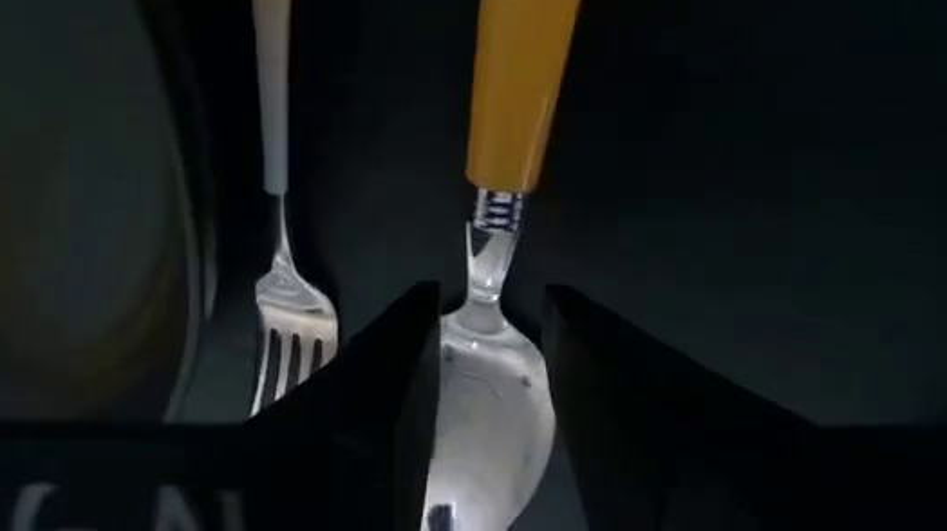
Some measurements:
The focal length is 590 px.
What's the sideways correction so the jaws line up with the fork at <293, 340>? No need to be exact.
5 centimetres to the left, roughly.

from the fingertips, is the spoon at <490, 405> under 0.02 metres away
no

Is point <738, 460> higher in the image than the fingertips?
No.

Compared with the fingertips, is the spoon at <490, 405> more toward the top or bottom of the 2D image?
The spoon at <490, 405> is nearer the bottom of the 2D image than the fingertips.

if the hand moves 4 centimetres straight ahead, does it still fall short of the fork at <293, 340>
no

